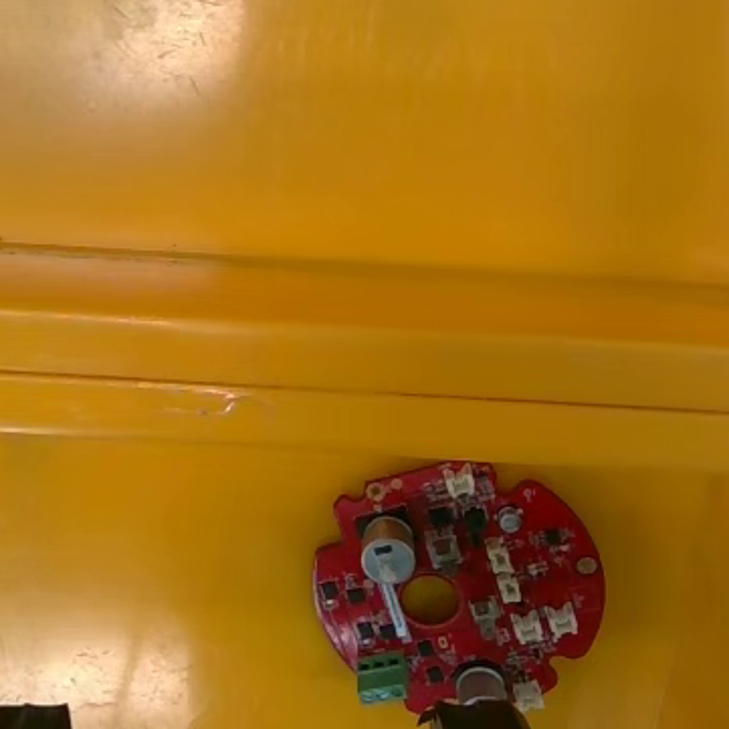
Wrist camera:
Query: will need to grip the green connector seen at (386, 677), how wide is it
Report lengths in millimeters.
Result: about 16 millimeters
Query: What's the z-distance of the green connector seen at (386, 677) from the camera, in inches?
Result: about 10.1 inches
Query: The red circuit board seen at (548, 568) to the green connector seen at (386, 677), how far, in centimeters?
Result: about 6.2 centimeters
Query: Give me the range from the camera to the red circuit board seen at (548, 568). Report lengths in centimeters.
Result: about 24.7 centimeters
